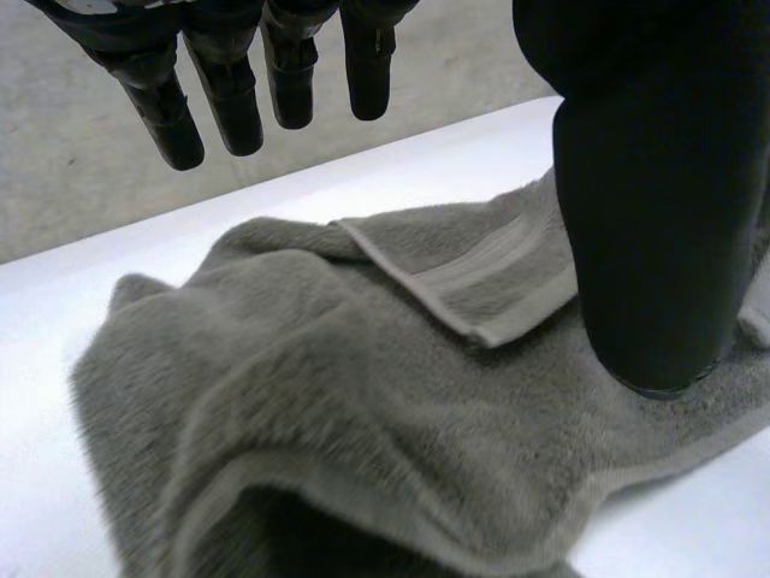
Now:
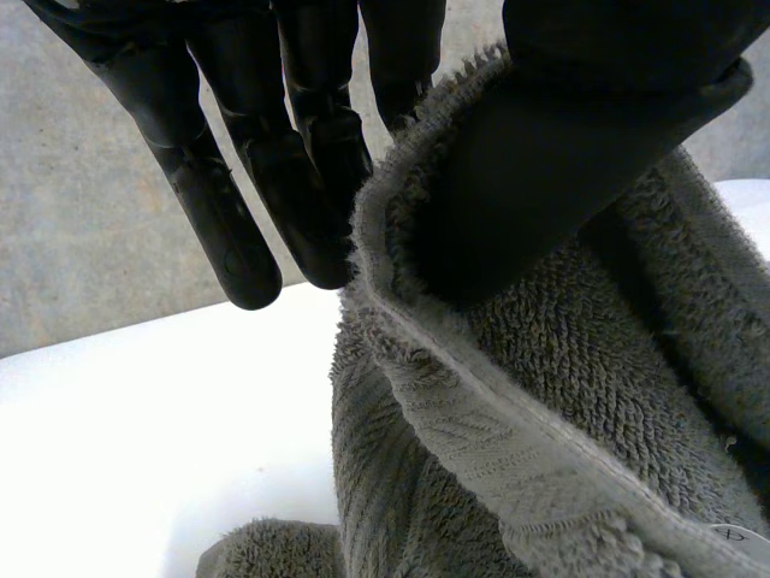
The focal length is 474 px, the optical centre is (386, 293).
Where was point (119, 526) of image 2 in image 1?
out of view
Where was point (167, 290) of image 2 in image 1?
[1, 237]
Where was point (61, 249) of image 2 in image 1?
out of view
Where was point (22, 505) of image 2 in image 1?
out of view
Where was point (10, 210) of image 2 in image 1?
out of view
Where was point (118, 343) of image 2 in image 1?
out of view
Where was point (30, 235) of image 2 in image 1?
out of view
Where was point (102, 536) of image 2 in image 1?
out of view
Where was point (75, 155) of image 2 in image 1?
out of view
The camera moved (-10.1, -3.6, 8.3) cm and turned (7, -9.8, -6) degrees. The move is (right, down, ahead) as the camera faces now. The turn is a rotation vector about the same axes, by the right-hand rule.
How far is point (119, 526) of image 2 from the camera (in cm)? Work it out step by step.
Match in image 1: out of view, so can't triangulate
Depth: about 29.3 cm
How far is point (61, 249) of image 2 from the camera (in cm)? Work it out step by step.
Match in image 1: out of view, so can't triangulate
Depth: about 55.5 cm
